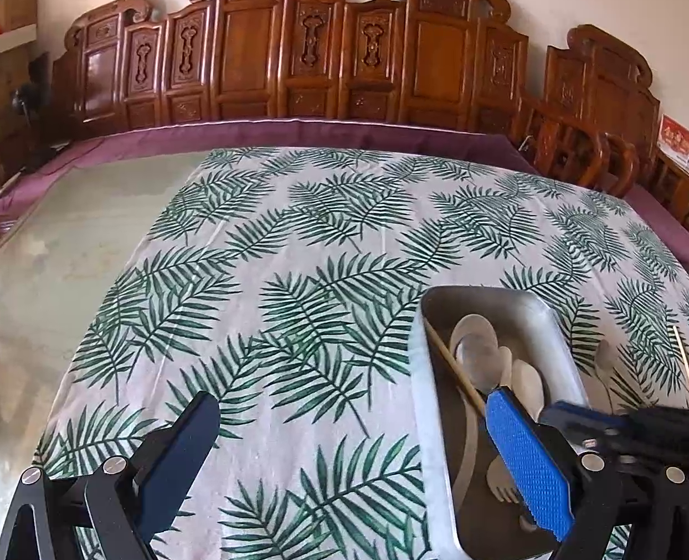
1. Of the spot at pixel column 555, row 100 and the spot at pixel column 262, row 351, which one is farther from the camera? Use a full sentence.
Measured from the camera, the farther of the spot at pixel column 262, row 351 and the spot at pixel column 555, row 100 is the spot at pixel column 555, row 100.
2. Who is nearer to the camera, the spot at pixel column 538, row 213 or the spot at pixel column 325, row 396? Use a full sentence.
Of the spot at pixel column 538, row 213 and the spot at pixel column 325, row 396, the camera is closer to the spot at pixel column 325, row 396.
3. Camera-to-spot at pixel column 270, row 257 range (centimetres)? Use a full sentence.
Relative to the camera, the spot at pixel column 270, row 257 sits at a depth of 36.6 cm.
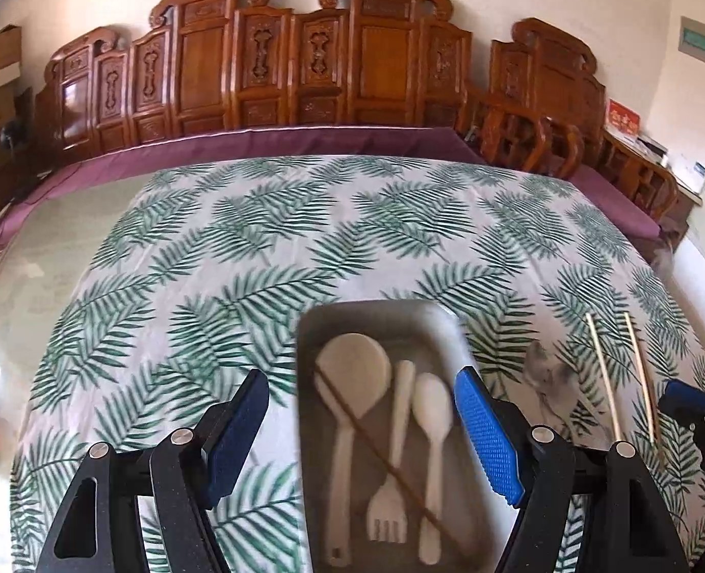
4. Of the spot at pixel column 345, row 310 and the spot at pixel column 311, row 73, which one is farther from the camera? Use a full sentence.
Measured from the camera, the farther of the spot at pixel column 311, row 73 and the spot at pixel column 345, row 310 is the spot at pixel column 311, row 73.
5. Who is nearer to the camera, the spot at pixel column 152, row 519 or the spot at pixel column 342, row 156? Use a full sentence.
Of the spot at pixel column 152, row 519 and the spot at pixel column 342, row 156, the camera is closer to the spot at pixel column 152, row 519.
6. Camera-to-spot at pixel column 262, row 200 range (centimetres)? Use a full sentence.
Relative to the camera, the spot at pixel column 262, row 200 sits at a depth of 43.8 cm.
